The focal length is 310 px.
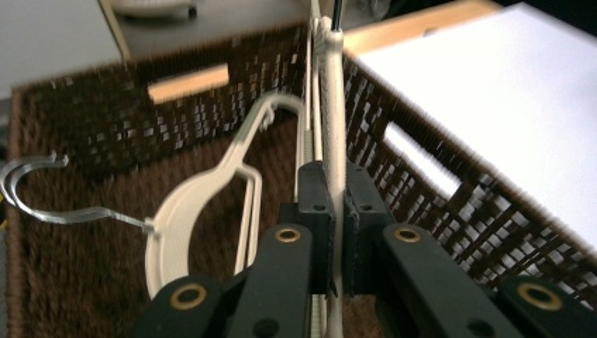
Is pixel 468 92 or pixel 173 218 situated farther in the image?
pixel 468 92

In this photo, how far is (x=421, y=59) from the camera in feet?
1.660

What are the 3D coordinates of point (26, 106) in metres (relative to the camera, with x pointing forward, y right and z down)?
(0.217, -0.195, -0.045)

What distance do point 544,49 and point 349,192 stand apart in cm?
68.0

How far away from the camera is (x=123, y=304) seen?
24.1 cm

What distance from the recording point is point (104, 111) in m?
0.266

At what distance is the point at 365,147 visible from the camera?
0.300 m

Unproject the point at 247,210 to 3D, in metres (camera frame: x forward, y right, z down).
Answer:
(0.264, -0.045, 0.036)

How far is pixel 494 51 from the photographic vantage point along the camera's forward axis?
540mm

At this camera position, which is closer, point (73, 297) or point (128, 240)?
point (73, 297)

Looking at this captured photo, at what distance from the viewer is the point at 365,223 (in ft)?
0.259

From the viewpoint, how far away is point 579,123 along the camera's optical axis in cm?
43.3

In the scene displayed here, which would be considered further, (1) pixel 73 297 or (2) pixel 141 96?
(2) pixel 141 96

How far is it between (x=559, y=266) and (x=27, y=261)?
0.290m

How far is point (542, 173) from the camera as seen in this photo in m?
0.368

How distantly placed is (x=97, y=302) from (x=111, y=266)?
0.046 metres

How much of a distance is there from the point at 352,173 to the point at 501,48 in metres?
0.609
